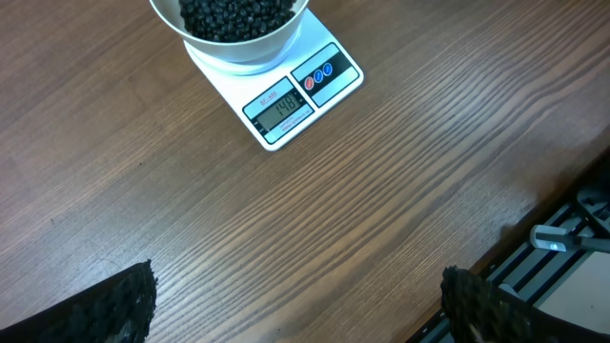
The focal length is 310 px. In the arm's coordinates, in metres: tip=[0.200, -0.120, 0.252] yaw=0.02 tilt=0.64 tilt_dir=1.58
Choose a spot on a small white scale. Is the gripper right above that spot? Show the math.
Small white scale: pixel (315, 86)
Going straight down, the gripper lands at: (303, 243)
Error right in the picture ≈ 0.011 m
Error up in the picture ≈ 0.184 m
Picture right, in the arm's axes = (cos(yaw), sin(yaw)) = (cos(0.02), sin(0.02)) = (1.000, 0.020)
Picture up, in the arm's axes = (-sin(yaw), cos(yaw)) = (-0.020, 1.000)
Move = error right × picture right + error up × picture up = 0.011 × (1.000, 0.020) + 0.184 × (-0.020, 1.000) = (0.007, 0.184) m
New position = tip + move = (0.200, -0.120) + (0.007, 0.184) = (0.207, 0.064) m
Length of the move = √(0.007² + 0.184²) = 0.184 m
Lined up (within 0.02 m)? 0.184 ≥ 0.02, so no
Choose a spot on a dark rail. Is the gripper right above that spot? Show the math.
Dark rail: pixel (547, 271)
Going straight down, the gripper lands at: (303, 243)
Error right in the picture ≈ 0.281 m
Error up in the picture ≈ -0.030 m
Picture right, in the arm's axes = (cos(yaw), sin(yaw)) = (cos(0.02), sin(0.02)) = (1.000, 0.020)
Picture up, in the arm's axes = (-sin(yaw), cos(yaw)) = (-0.020, 1.000)
Move = error right × picture right + error up × picture up = 0.281 × (1.000, 0.020) + (-0.030) × (-0.020, 1.000) = (0.282, -0.024) m
New position = tip + move = (0.200, -0.120) + (0.282, -0.024) = (0.482, -0.144) m
Length of the move = √(0.282² + (-0.024)²) = 0.283 m
Lined up (within 0.02 m)? 0.283 ≥ 0.02, so no
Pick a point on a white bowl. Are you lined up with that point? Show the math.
White bowl: pixel (257, 48)
Going straight down, the gripper lands at: (303, 243)
Error right in the picture ≈ -0.047 m
Error up in the picture ≈ 0.191 m
Picture right, in the arm's axes = (cos(yaw), sin(yaw)) = (cos(0.02), sin(0.02)) = (1.000, 0.020)
Picture up, in the arm's axes = (-sin(yaw), cos(yaw)) = (-0.020, 1.000)
Move = error right × picture right + error up × picture up = -0.047 × (1.000, 0.020) + 0.191 × (-0.020, 1.000) = (-0.051, 0.190) m
New position = tip + move = (0.200, -0.120) + (-0.051, 0.190) = (0.149, 0.070) m
Length of the move = √((-0.051)² + 0.190²) = 0.197 m
Lined up (within 0.02 m)? 0.197 ≥ 0.02, so no
